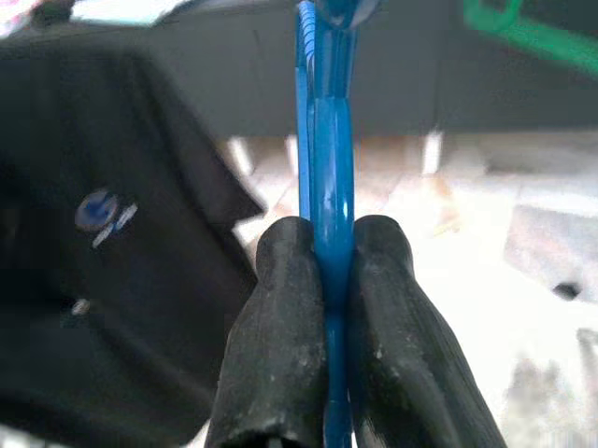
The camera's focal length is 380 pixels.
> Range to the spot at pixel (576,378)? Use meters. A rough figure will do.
Around 0.68m
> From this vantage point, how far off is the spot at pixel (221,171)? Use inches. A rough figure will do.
Around 16in
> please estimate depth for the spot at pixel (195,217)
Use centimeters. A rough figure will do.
Around 41cm
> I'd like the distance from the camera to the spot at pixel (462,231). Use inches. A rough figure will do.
Around 37in
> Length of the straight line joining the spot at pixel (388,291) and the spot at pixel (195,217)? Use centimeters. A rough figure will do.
Around 37cm
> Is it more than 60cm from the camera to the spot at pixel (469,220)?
Yes
